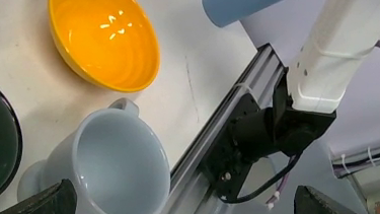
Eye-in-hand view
The straight-line distance between the gripper tips and the pale grey-blue mug at (114, 167) is 18.8 cm.
